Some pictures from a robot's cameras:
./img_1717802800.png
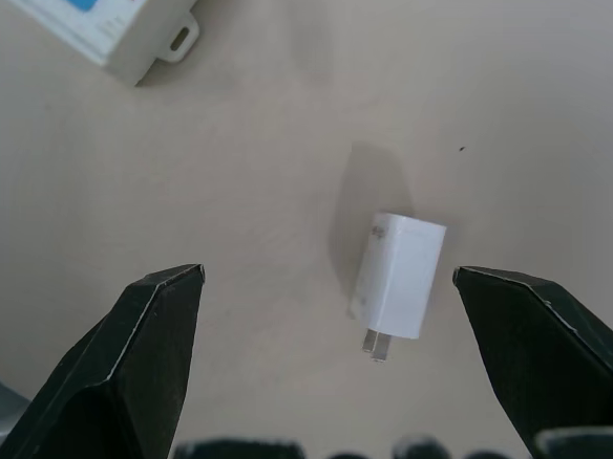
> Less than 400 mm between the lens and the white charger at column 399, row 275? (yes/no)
yes
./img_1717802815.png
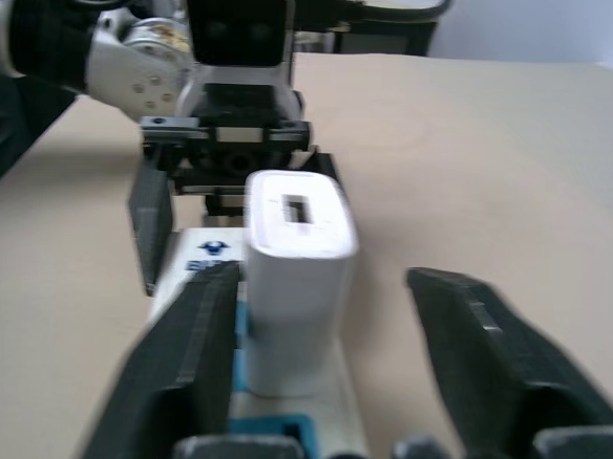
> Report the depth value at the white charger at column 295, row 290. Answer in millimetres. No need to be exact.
about 98 mm
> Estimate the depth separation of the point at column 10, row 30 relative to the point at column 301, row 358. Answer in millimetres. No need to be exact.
about 122 mm
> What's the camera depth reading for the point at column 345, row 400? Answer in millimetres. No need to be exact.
about 120 mm
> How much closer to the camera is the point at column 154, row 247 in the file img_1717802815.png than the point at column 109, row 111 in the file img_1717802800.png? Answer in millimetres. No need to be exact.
28 mm
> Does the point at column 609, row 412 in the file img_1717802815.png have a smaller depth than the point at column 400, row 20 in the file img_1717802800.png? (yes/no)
yes
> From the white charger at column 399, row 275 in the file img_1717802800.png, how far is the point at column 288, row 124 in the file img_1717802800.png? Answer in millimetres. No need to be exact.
about 83 mm
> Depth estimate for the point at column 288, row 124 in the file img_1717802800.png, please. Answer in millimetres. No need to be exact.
about 188 mm
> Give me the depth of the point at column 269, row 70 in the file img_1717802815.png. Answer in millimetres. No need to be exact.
about 177 mm
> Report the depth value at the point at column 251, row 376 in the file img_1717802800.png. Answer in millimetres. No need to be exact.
about 197 mm
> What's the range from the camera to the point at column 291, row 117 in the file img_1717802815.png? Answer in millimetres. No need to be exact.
about 188 mm
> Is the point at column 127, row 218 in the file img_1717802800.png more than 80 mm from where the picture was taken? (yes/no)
yes
